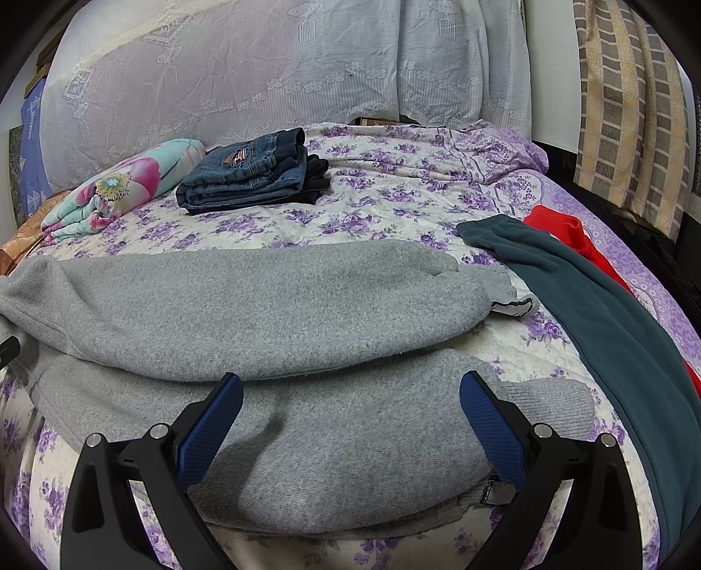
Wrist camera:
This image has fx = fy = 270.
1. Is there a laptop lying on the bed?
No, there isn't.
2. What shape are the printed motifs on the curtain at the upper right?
They are roughly rectangular blocks arranged in columns.
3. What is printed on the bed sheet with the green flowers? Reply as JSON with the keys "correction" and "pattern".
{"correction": "The flowers on the sheet are purple, not green.", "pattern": "purple flowers on a white background"}
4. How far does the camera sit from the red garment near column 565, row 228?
That's 29 cm.
